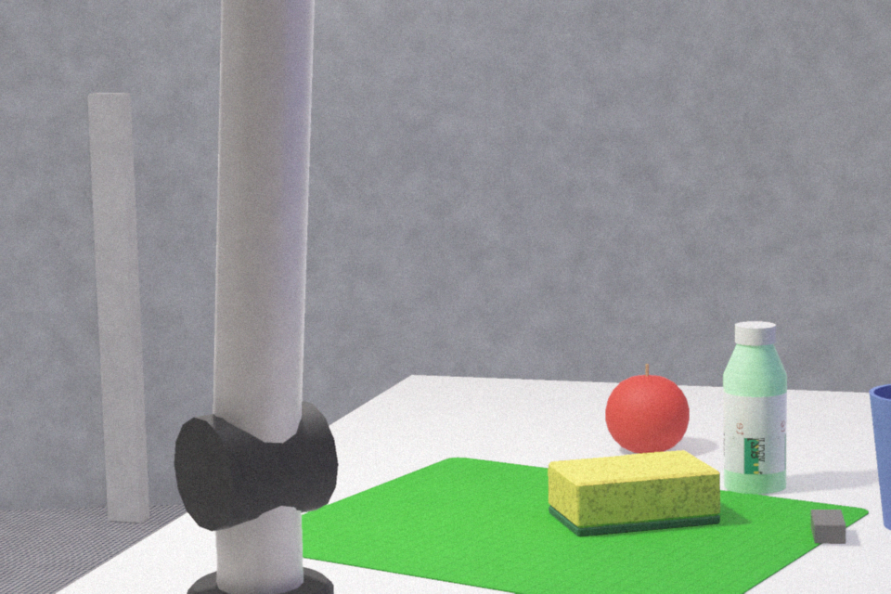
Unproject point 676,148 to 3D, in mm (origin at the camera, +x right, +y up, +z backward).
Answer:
(556, 359, -4843)

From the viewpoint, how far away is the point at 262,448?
1.15m

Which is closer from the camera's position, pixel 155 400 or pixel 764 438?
pixel 764 438

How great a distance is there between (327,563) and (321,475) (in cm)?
19.6

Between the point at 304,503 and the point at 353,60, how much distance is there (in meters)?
3.66

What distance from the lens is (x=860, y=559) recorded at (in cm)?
133.4

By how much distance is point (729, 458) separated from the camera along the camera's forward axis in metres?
1.51

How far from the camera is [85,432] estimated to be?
4.87 m

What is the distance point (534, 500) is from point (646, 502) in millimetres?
119

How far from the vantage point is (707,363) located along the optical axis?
4929 millimetres

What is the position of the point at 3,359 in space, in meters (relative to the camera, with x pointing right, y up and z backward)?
(-1.062, -0.150, -4.829)

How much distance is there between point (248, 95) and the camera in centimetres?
110.2

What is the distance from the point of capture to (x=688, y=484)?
55.54 inches

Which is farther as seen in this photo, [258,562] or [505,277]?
[505,277]

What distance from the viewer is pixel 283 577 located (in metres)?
1.17

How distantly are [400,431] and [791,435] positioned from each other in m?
0.33

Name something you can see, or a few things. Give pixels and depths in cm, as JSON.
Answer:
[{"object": "sponge", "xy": [634, 493], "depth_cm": 140.1}, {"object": "block", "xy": [828, 526], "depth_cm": 136.5}]
